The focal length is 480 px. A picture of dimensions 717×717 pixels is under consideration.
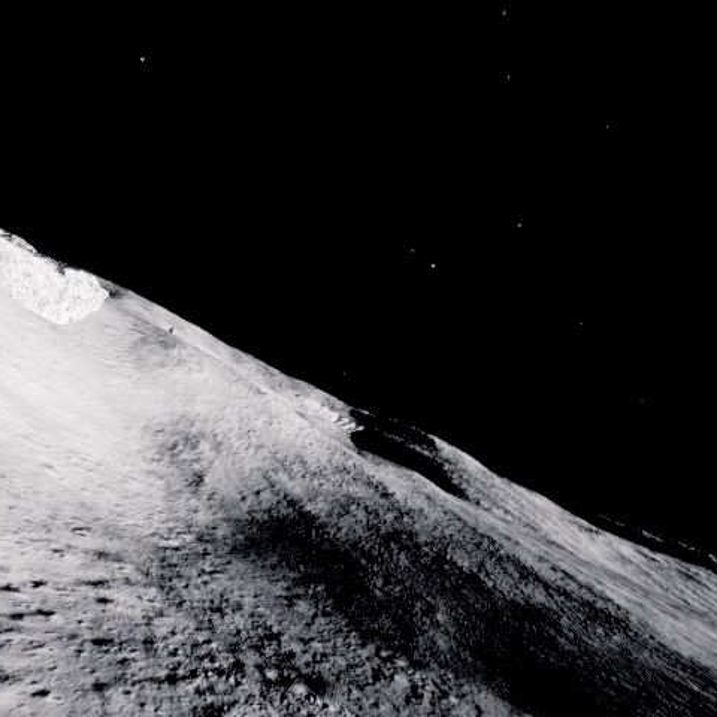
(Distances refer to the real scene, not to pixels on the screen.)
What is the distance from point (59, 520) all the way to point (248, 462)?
4304 centimetres

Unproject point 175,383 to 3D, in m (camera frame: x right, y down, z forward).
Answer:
(-29.61, 4.71, 80.54)

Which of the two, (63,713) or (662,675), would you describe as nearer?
(63,713)

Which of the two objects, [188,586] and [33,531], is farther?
[188,586]

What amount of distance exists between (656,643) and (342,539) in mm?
43304

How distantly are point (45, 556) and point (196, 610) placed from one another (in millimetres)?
7648

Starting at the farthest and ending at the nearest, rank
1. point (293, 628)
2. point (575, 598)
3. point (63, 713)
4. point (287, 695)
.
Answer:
1. point (575, 598)
2. point (293, 628)
3. point (287, 695)
4. point (63, 713)

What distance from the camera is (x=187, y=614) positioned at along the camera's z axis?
2339cm

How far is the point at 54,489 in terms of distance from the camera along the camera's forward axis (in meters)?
34.8

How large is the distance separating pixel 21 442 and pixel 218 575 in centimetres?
1802

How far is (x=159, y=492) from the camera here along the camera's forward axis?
50.7 meters

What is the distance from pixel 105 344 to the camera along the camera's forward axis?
7523 cm

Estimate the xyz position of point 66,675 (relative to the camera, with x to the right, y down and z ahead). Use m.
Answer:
(-7.76, 8.55, 12.51)

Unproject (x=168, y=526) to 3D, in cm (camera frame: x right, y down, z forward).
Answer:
(-1708, 1550, 4315)

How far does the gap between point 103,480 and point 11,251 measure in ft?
120

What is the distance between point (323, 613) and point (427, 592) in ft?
59.0

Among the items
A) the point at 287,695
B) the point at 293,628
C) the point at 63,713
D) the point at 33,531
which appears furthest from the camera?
the point at 293,628

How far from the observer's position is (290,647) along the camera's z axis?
2482cm

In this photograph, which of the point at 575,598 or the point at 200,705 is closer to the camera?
the point at 200,705

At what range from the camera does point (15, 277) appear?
207 feet

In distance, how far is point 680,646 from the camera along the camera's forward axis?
60568mm

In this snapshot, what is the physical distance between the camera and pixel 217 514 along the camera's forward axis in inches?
2113

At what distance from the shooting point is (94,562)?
81.7 ft
